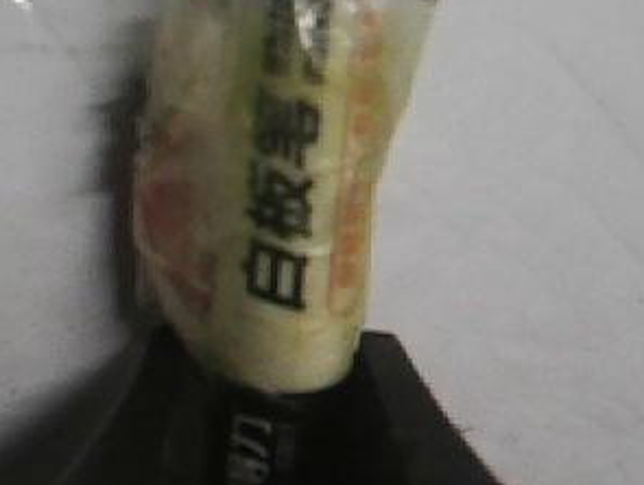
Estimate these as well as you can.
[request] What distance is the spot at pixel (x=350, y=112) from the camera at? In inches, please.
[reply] 4
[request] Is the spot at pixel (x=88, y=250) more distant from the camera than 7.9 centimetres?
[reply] Yes
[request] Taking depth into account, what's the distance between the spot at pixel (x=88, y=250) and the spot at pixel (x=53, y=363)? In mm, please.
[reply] 14
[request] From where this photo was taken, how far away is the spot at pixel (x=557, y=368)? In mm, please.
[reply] 162
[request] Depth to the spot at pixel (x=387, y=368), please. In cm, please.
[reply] 11
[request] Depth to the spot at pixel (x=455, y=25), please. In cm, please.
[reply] 13
